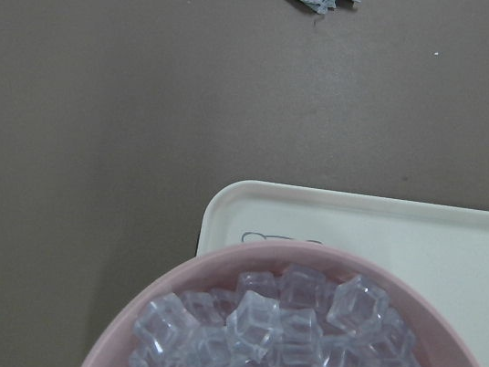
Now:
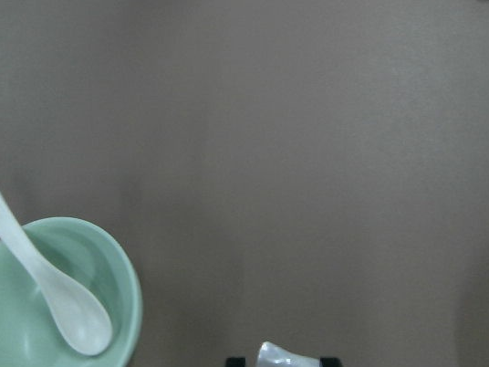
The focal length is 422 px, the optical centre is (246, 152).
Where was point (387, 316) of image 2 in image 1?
[27, 288]
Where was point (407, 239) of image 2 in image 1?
[71, 211]
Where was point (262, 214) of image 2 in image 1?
out of view
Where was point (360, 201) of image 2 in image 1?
[37, 169]
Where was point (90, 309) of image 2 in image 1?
out of view
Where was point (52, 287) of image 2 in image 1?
out of view
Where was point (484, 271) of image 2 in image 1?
[138, 246]
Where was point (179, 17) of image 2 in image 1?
out of view
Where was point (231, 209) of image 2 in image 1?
out of view
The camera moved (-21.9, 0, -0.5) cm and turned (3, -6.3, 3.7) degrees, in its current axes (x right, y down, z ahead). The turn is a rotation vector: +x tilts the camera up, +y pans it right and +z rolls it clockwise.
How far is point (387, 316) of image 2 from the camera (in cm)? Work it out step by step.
Same point in image 1: (27, 288)
Lens distortion: small
With the camera's turn undone = (27, 288) rotated by (-3, 6.3, -3.7) degrees = (89, 318)
Disparity in x = 89 − 387 = -298 px
Pixels from centre = 89 − 246 = -157 px
Depth = (focal length × move right − pixels from centre × move ahead) / disparity = (422 × (-21.9) − (-157) × (-0.5)) / (-298) = (-9241.8 − 78.5) / (-298) = -9320.3 / (-298) = 31.3 cm
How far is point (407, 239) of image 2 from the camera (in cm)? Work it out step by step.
Same point in image 1: (71, 211)
Lens distortion: small
With the camera's turn undone = (71, 211) rotated by (-3, 6.3, -3.7) degrees = (127, 240)
Disparity in x = 127 − 407 = -280 px
Pixels from centre = 127 − 246 = -119 px
Depth = (focal length × move right − pixels from centre × move ahead) / disparity = (422 × (-21.9) − (-119) × (-0.5)) / (-280) = (-9241.8 − 59.5) / (-280) = -9301.3 / (-280) = 33.2 cm
